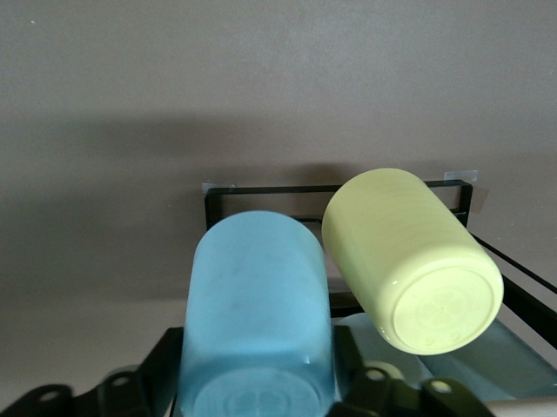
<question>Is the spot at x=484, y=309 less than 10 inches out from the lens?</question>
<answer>yes</answer>
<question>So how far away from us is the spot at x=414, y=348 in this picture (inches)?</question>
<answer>6.0 inches</answer>
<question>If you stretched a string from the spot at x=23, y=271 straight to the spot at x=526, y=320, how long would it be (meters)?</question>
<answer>0.396 meters</answer>
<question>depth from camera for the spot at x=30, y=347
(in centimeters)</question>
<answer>32.0 centimeters</answer>
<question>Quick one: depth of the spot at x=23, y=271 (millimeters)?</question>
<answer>293 millimeters</answer>
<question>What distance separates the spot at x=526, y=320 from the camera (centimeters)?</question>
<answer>22.3 centimeters</answer>
